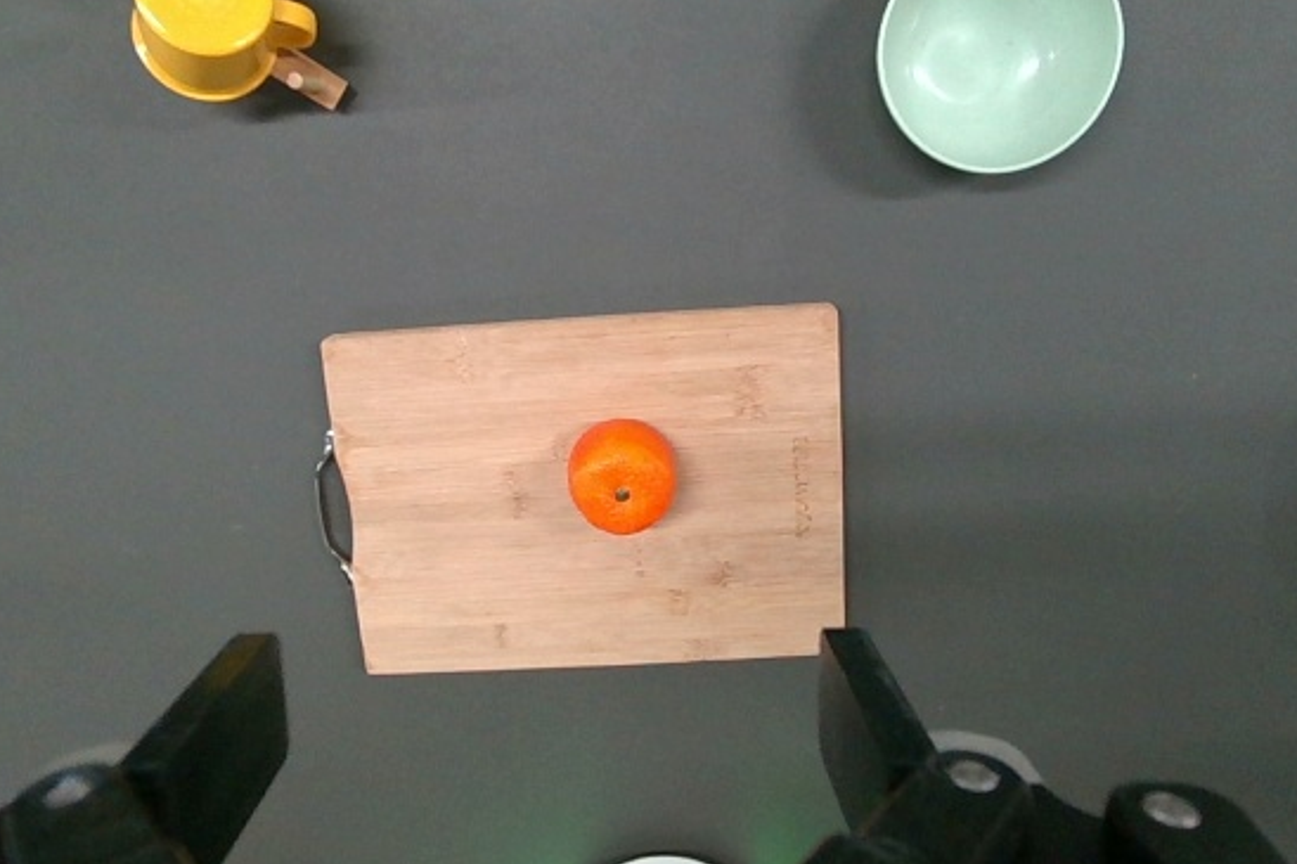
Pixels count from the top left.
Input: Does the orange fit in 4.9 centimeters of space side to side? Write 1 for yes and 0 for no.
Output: 0
